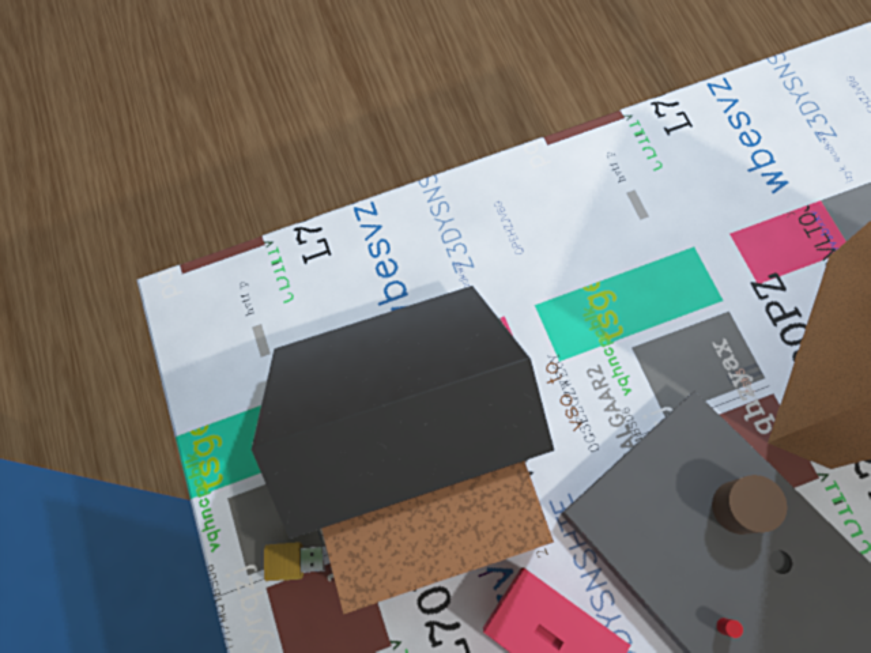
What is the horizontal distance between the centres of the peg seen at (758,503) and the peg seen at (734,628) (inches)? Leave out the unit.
2.3
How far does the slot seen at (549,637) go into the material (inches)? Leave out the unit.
0.2
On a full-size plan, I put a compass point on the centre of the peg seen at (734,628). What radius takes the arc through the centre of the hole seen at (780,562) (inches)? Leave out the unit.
1.7
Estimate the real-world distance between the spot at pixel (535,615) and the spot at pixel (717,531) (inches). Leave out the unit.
4.1
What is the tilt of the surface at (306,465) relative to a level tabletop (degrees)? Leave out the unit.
38
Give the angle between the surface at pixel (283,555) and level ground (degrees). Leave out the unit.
1
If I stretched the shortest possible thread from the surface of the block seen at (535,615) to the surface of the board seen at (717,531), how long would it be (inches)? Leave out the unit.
0.8
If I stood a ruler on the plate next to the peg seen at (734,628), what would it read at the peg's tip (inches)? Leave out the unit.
0.6
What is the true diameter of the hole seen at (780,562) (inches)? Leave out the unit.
0.4
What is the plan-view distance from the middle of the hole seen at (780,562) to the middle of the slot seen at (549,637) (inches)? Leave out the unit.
4.8
